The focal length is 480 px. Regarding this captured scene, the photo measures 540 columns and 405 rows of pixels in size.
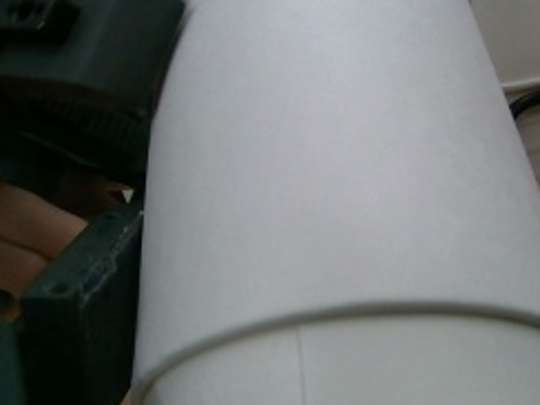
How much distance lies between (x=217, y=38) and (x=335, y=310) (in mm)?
48

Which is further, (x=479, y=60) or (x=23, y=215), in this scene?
(x=23, y=215)

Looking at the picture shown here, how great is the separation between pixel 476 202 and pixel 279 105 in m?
0.029

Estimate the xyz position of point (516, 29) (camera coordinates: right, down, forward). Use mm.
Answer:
(107, -74, 203)

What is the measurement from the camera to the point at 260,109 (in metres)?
0.067

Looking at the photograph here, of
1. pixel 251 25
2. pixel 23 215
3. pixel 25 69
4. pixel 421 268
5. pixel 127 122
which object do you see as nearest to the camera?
pixel 421 268

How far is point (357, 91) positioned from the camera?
0.065m

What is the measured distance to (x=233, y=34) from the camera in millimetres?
76

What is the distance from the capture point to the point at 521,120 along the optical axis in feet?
0.688

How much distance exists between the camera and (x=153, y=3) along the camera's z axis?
92mm

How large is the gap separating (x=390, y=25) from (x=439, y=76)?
1.1 centimetres

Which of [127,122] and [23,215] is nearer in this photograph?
[23,215]

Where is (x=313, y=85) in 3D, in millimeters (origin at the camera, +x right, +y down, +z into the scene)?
(6, -16, 66)

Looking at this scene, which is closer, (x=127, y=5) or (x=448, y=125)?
(x=448, y=125)

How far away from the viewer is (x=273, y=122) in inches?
2.58

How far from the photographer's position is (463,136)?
6.5 centimetres

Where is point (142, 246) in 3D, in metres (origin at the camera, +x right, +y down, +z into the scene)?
(-0.020, 0.007, 0.078)

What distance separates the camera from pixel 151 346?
0.062m

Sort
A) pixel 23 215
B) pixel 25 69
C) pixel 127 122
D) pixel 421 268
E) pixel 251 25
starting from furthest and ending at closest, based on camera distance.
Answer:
pixel 127 122 → pixel 23 215 → pixel 25 69 → pixel 251 25 → pixel 421 268

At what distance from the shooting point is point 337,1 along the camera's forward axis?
2.87 inches

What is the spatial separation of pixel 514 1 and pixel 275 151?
0.189m

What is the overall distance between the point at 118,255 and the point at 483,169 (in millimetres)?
54

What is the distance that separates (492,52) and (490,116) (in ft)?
0.522
